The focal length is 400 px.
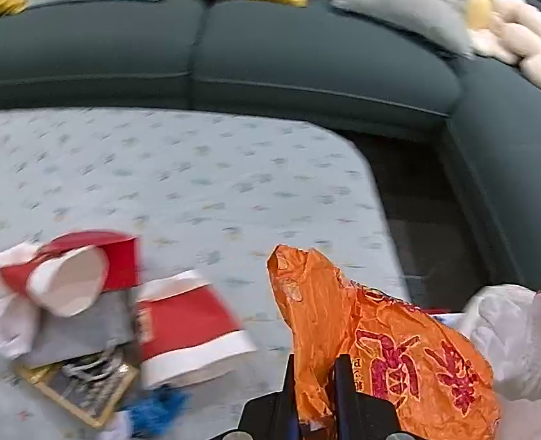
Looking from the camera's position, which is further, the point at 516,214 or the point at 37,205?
the point at 516,214

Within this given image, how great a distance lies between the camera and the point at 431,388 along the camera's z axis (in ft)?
0.430

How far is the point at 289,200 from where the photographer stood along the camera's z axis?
454 mm

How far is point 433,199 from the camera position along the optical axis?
3.935 ft

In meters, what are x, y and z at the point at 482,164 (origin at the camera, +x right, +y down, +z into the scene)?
(0.480, -0.140, 0.812)

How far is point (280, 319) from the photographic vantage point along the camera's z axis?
0.351 m

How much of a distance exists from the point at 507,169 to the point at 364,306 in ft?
2.560

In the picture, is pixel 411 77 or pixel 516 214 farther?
pixel 411 77

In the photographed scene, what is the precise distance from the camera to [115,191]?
0.422 metres

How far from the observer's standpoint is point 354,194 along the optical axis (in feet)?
1.579

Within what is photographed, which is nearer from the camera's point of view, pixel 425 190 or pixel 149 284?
pixel 149 284

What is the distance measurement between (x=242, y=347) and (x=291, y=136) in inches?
12.87

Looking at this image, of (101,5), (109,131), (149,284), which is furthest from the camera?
(101,5)

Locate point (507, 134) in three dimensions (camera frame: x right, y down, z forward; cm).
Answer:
(55.6, -22.0, 80.8)

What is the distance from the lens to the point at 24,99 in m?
0.821

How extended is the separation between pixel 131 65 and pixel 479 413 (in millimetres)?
924

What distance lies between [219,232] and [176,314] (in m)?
0.123

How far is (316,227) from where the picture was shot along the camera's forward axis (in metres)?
0.432

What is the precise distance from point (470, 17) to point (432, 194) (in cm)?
70.6

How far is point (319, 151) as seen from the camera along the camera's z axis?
528 mm

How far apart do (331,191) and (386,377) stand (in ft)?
1.184

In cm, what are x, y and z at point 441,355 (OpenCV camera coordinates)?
(6.9, 5.5, 14.4)

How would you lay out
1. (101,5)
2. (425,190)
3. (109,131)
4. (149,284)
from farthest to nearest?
(425,190)
(101,5)
(109,131)
(149,284)
